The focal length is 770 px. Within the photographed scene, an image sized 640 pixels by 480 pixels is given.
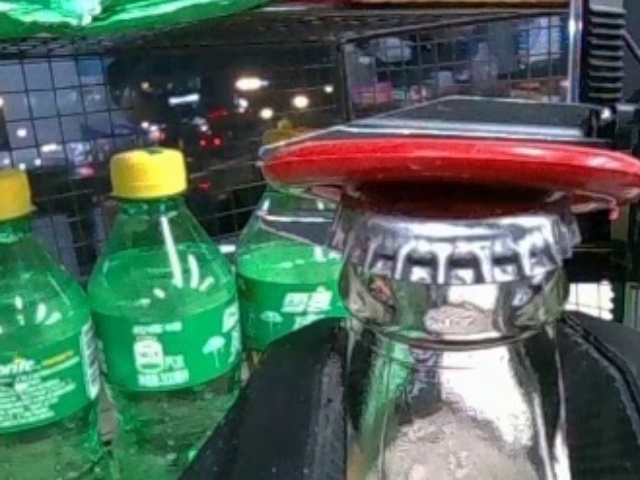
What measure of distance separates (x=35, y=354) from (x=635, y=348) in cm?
24.6

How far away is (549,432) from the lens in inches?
3.79

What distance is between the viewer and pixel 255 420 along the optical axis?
3.37 inches

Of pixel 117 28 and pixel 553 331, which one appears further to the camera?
pixel 117 28

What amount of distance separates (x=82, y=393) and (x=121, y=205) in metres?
0.080

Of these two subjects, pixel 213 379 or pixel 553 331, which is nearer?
pixel 553 331

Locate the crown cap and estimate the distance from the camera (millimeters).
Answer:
[450,259], 85 millimeters

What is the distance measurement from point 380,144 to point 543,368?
36 mm

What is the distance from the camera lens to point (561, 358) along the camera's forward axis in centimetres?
10.0

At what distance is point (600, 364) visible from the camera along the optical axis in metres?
0.089

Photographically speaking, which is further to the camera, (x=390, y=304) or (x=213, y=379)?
(x=213, y=379)

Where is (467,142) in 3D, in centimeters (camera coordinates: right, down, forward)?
(1.6, -1.0, 8.2)

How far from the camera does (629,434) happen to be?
0.248ft

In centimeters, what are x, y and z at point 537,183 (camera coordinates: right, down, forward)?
(2.4, -0.6, 8.4)

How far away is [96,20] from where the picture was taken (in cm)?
18.1

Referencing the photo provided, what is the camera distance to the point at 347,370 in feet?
0.336

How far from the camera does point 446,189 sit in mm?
88
